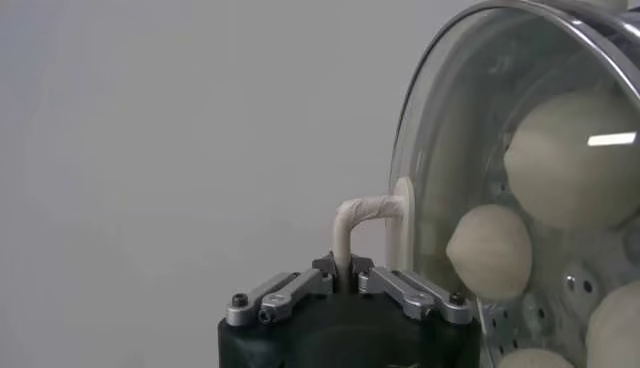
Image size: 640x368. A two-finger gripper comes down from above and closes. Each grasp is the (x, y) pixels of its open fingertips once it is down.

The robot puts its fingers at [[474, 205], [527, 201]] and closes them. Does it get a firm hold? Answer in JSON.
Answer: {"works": false, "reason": "slips"}

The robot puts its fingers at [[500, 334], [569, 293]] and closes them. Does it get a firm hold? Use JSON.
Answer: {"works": false, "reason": "misses"}

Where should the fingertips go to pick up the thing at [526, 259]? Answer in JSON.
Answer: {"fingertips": [[489, 199], [503, 310]]}

